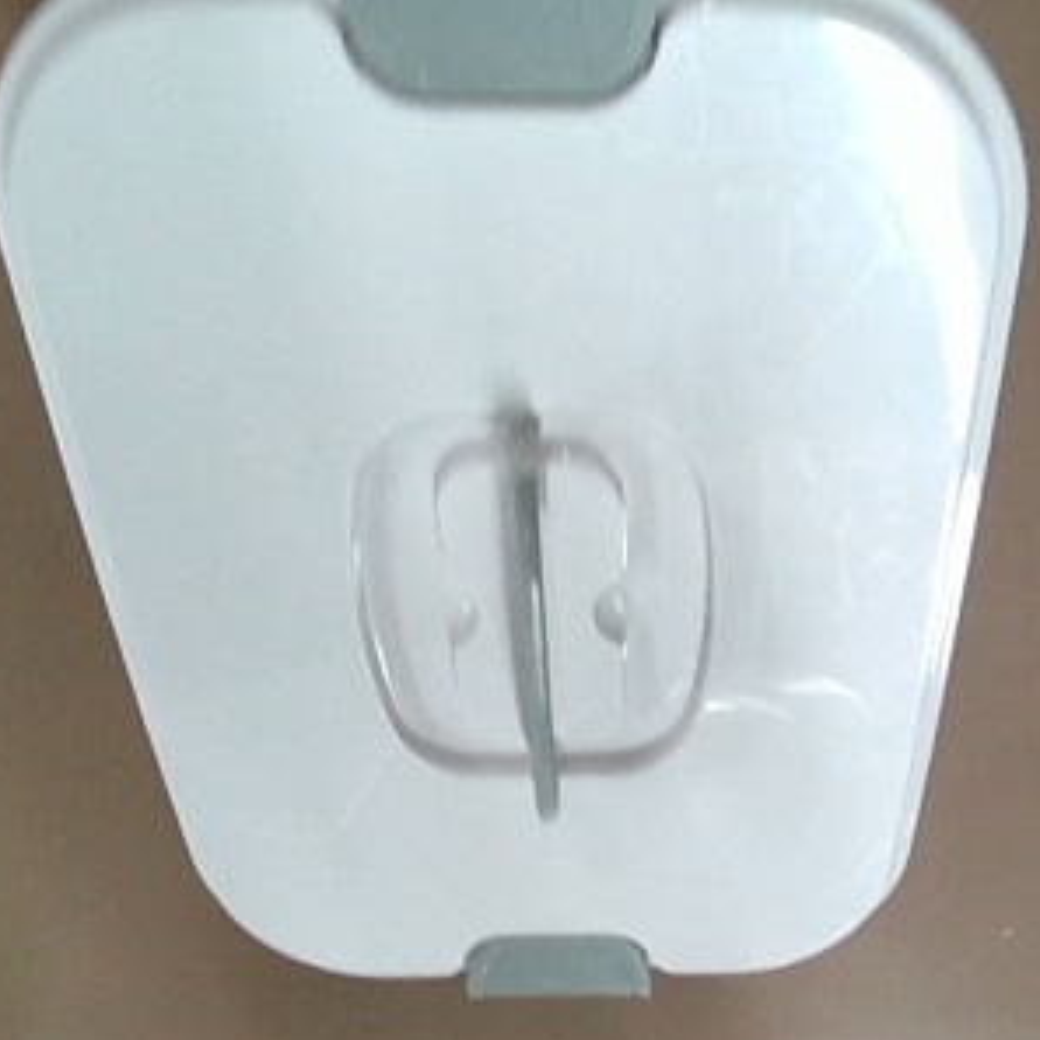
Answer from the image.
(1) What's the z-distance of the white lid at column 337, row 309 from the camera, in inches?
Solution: It's 12.5 inches away.
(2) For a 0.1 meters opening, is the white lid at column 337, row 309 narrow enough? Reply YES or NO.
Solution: NO
